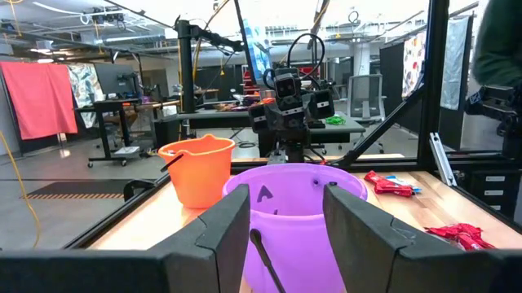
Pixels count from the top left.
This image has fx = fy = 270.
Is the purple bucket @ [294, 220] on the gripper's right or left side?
right

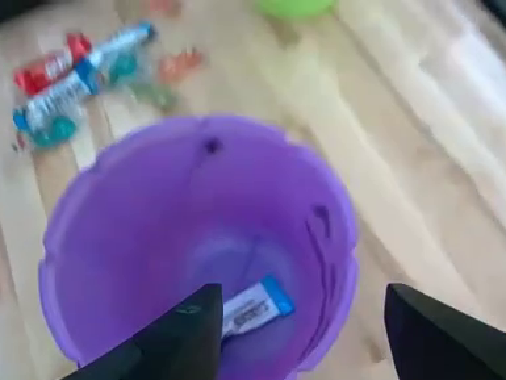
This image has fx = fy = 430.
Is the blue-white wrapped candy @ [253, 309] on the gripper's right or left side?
left

